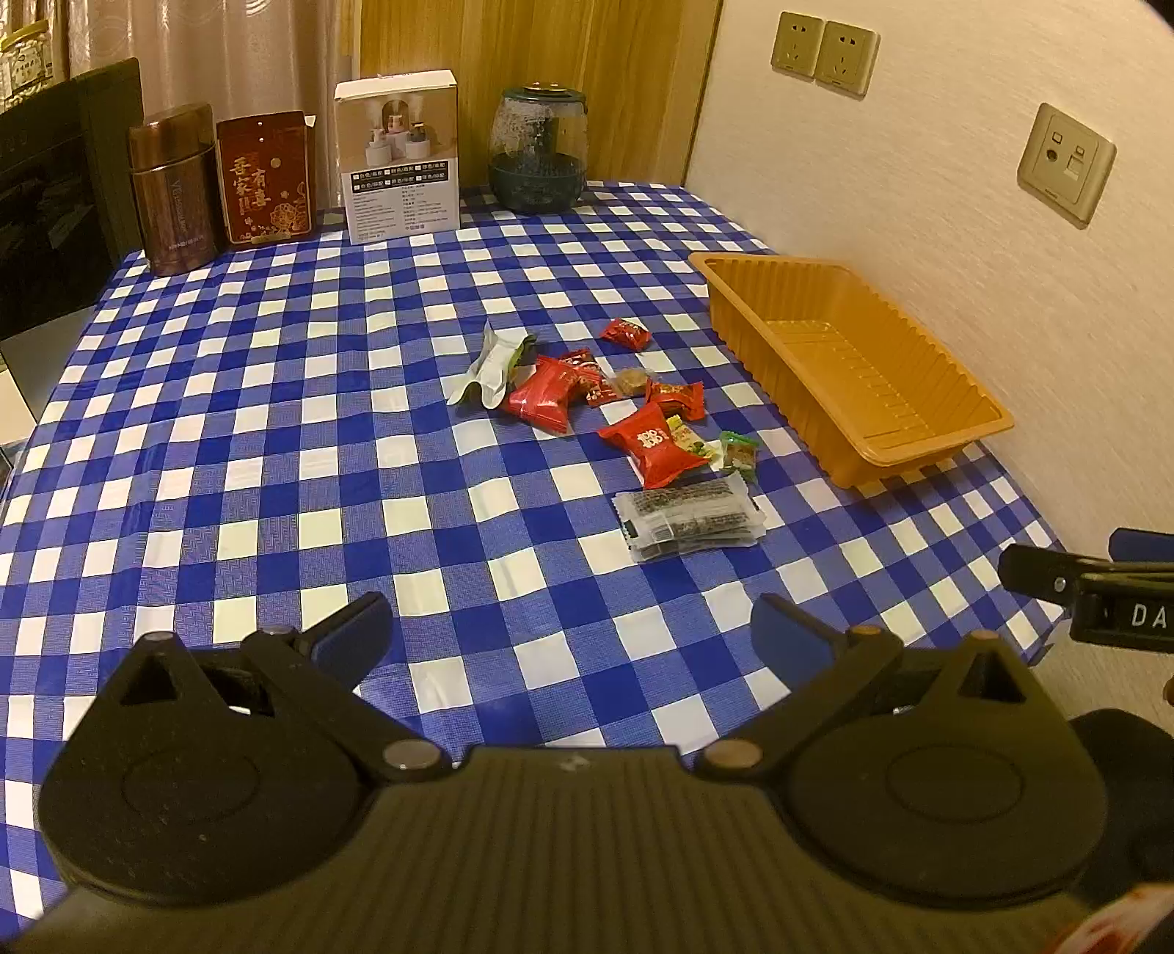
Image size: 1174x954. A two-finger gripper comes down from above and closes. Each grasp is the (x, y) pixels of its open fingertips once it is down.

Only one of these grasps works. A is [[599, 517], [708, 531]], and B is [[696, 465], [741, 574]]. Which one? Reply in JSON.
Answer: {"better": "B", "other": "finger_hits_object"}

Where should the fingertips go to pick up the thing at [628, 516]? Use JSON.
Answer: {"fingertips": [[674, 480], [712, 568]]}

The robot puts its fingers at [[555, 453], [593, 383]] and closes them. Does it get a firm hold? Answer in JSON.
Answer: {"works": false, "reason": "finger_hits_object"}

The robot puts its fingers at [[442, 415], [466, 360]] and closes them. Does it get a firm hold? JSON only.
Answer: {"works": false, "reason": "slips"}

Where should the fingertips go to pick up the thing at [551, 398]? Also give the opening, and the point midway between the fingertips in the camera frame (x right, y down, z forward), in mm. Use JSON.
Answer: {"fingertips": [[522, 427], [554, 354]], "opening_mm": 90, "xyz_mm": [-23, -56, 399]}

